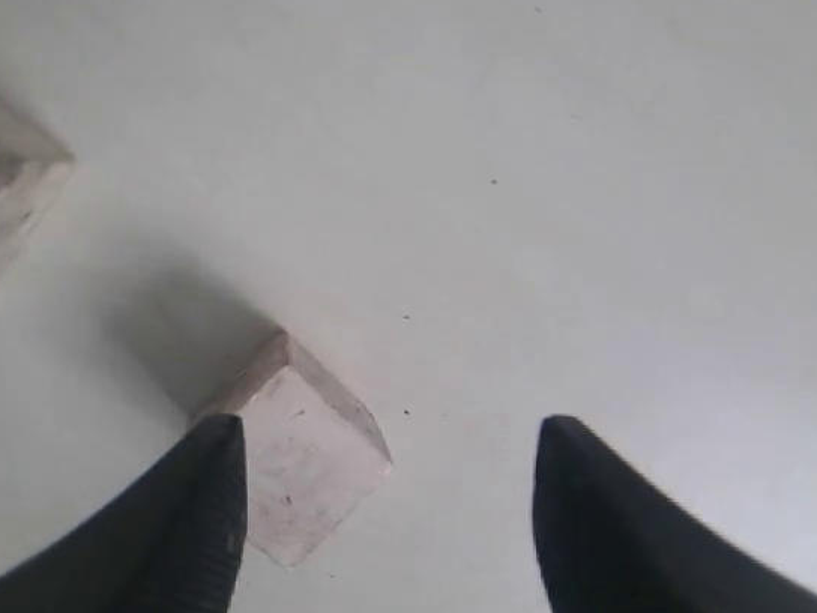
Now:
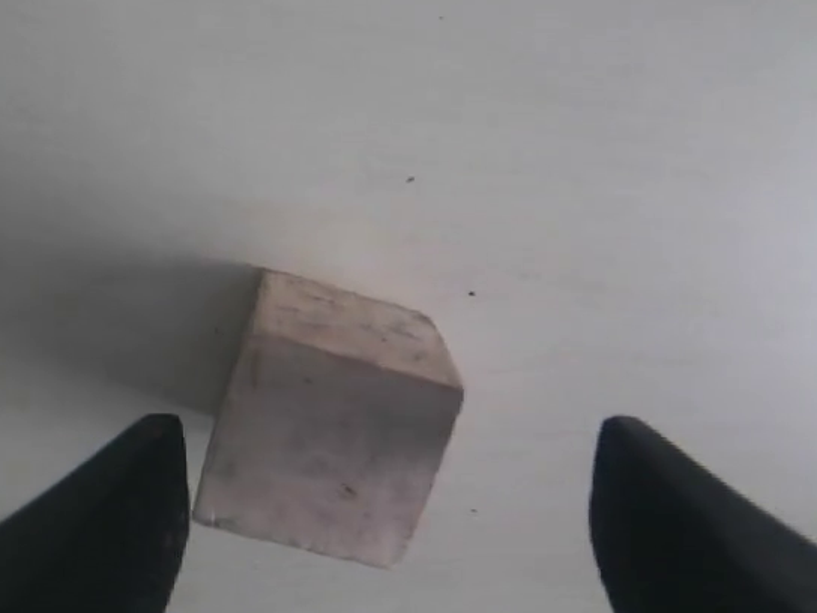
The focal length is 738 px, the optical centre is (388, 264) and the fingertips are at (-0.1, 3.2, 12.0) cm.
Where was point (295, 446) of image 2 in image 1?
[271, 453]
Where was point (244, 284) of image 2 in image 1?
[262, 334]
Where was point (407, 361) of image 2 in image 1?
[363, 430]
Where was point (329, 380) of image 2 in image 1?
[315, 418]
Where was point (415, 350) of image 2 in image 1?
[367, 426]
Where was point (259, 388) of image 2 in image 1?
[270, 401]
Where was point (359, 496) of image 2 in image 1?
[292, 507]
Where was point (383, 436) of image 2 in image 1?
[328, 472]
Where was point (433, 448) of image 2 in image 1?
[354, 494]
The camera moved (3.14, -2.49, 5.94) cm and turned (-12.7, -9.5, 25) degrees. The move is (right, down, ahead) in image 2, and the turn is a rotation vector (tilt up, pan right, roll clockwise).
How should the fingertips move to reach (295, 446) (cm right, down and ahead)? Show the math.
In image 1: (271, 453)
Lens distortion: small
Without the rotation = (271, 453) rotated by (12.7, 9.5, -25) degrees = (445, 294)
Disparity in y = 294 − 446 = -152 px
Pixels from centre = 294 − 264 = 30 px
Depth = (focal length × move down − pixels from centre × move ahead) / disparity = (738 × (-2.49) − 30 × 5.94) / (-152) = (-1837.62 − 178.2) / (-152) = -2015.82 / (-152) = 13.3 cm
Right of the camera = (x − centre x) × depth / focal length = (295 − 388) × 13.3 / 738 = -1.7 cm
Down from the camera = (y − centre y) × depth / focal length = (446 − 264) × 13.3 / 738 = 3.3 cm
From the fingertips = (right, down, depth) − fingertips = (-1.7, 3.3, 13.3) − (-0.1, 3.2, 12.0) = (-1.6, 0.1, 1.3) cm
Between the fingers? maybe
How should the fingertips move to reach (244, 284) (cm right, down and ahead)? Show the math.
In image 1: (262, 334)
Lens distortion: small
Without the rotation = (262, 334) rotated by (12.7, 9.5, -25) degrees = (388, 195)
Disparity in x = 388 − 244 = 144 px
Pixels from centre = 388 − 388 = 0 px
Depth = (focal length × move right − pixels from centre × move ahead) / disparity = (738 × 3.14 − 0 × 5.94) / 144 = (2317.32 − 0) / 144 = 2317.32 / 144 = 16.1 cm
Right of the camera = (x − centre x) × depth / focal length = (244 − 388) × 16.1 / 738 = -3.1 cm
Down from the camera = (y − centre y) × depth / focal length = (284 − 264) × 16.1 / 738 = 0.4 cm
From the fingertips = (right, down, depth) − fingertips = (-3.1, 0.4, 16.1) − (-0.1, 3.2, 12.0) = (-3.0, -2.8, 4.1) cm
Between the fingers? no
